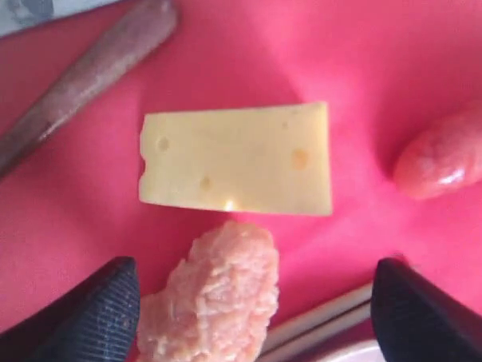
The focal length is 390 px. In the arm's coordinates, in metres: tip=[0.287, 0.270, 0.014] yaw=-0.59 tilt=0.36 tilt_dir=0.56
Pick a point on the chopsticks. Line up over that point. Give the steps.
Chopsticks: at (319, 324)
Going straight down, the gripper lands at: (254, 279)
Gap right in the image ≈ 0.029 m
Gap up in the image ≈ -0.022 m
Image right, in the arm's axes = (cos(yaw), sin(yaw)) = (cos(-0.59), sin(-0.59)) = (0.831, -0.556)
Image up, in the arm's axes = (-sin(yaw), cos(yaw)) = (0.556, 0.831)
Move = gap right × image right + gap up × image up = 0.029 × (0.831, -0.556) + (-0.022) × (0.556, 0.831) = (0.012, -0.034) m
Target = tip + move = (0.287, 0.270) + (0.012, -0.034) = (0.299, 0.236) m
Distance to move = √(0.012² + (-0.034)²) = 0.036 m
Lined up before moving (within 0.02 m)? 0.036 ≥ 0.02, so no
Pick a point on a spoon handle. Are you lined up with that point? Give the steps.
Spoon handle: at (88, 72)
Going straight down, the gripper lands at: (254, 279)
Gap right in the image ≈ -0.054 m
Gap up in the image ≈ 0.067 m
Image right, in the arm's axes = (cos(yaw), sin(yaw)) = (cos(-0.59), sin(-0.59)) = (0.831, -0.556)
Image up, in the arm's axes = (-sin(yaw), cos(yaw)) = (0.556, 0.831)
Move = gap right × image right + gap up × image up = -0.054 × (0.831, -0.556) + 0.067 × (0.556, 0.831) = (-0.008, 0.086) m
Target = tip + move = (0.287, 0.270) + (-0.008, 0.086) = (0.279, 0.356) m
Distance to move = √((-0.008)² + 0.086²) = 0.086 m
Lined up (within 0.02 m)? 0.086 ≥ 0.02, so no
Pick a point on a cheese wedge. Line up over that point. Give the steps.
Cheese wedge: at (235, 160)
Going straight down, the gripper lands at: (254, 279)
Gap right in the image ≈ -0.007 m
Gap up in the image ≈ 0.040 m
Image right, in the arm's axes = (cos(yaw), sin(yaw)) = (cos(-0.59), sin(-0.59)) = (0.831, -0.556)
Image up, in the arm's axes = (-sin(yaw), cos(yaw)) = (0.556, 0.831)
Move = gap right × image right + gap up × image up = -0.007 × (0.831, -0.556) + 0.040 × (0.556, 0.831) = (0.016, 0.037) m
Target = tip + move = (0.287, 0.270) + (0.016, 0.037) = (0.303, 0.307) m
Distance to move = √(0.016² + 0.037²) = 0.040 m
Lined up before moving (within 0.02 m)? 0.040 ≥ 0.02, so no
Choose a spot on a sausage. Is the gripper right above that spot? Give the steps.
Sausage: at (455, 156)
Going straight down, the gripper lands at: (254, 279)
Gap right in the image ≈ 0.073 m
Gap up in the image ≈ 0.043 m
Image right, in the arm's axes = (cos(yaw), sin(yaw)) = (cos(-0.59), sin(-0.59)) = (0.831, -0.556)
Image up, in the arm's axes = (-sin(yaw), cos(yaw)) = (0.556, 0.831)
Move = gap right × image right + gap up × image up = 0.073 × (0.831, -0.556) + 0.043 × (0.556, 0.831) = (0.085, -0.005) m
Target = tip + move = (0.287, 0.270) + (0.085, -0.005) = (0.372, 0.265) m
Distance to move = √(0.085² + (-0.005)²) = 0.085 m
Lined up (within 0.02 m)? 0.085 ≥ 0.02, so no
